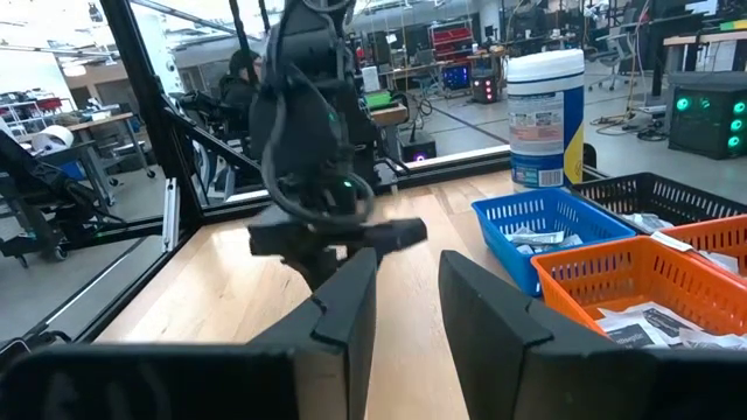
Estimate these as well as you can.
[request] Looking at this frame, how far are the fingertips from the orange bin @ 623,273?
[reply] 345 mm
